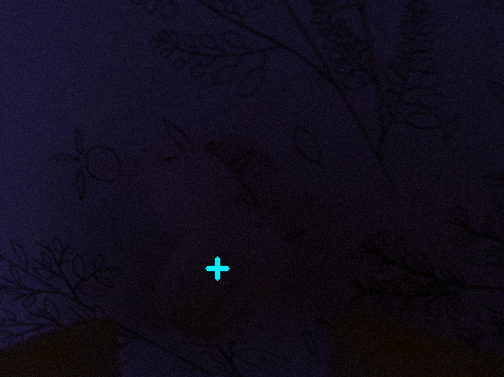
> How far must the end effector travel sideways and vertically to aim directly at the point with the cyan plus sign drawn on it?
Left by 0.001m / up by 0.015m.
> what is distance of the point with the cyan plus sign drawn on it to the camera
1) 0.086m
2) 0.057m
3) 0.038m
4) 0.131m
1)
